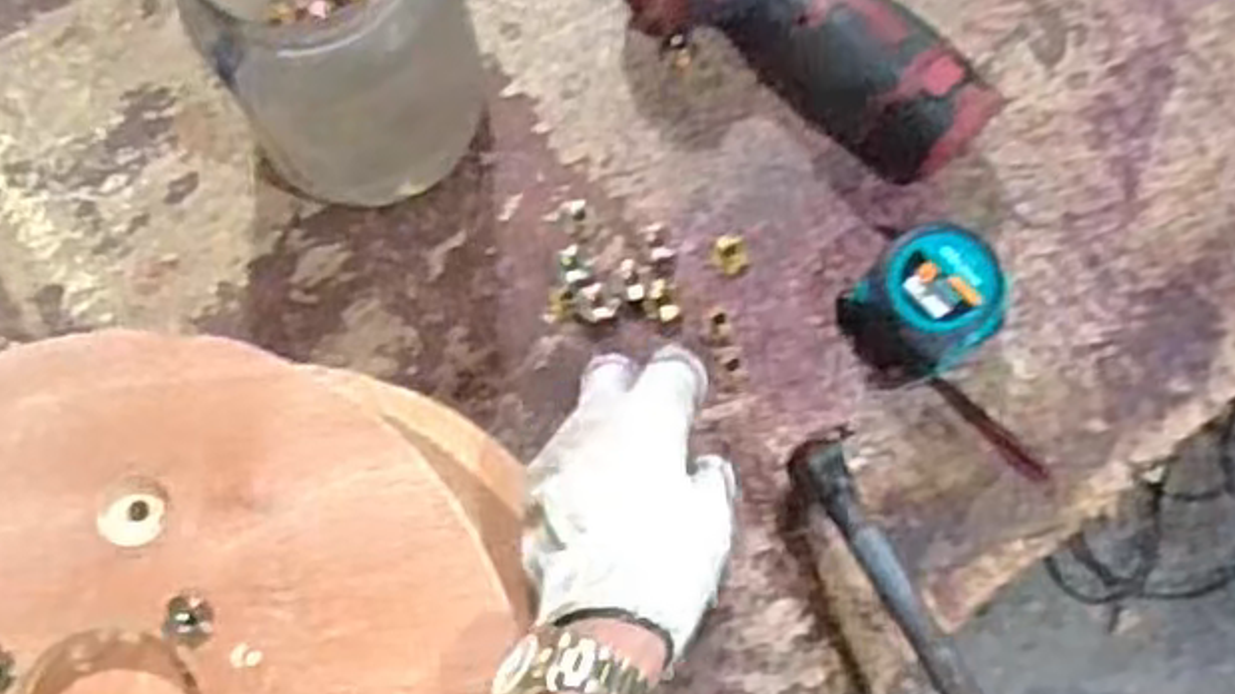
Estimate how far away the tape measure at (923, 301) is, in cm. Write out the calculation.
Endpoints: (867, 363), (988, 242)
Physical span ≈ 8.0 cm
Span in pixels = √((988 − 867)² + (363 − 242)²) = 171 px
Focal length ≈ 1280 px
Distance = focal length × physical span / span in pixels = 1280 × 8.0 / 171 = 59.9 cm
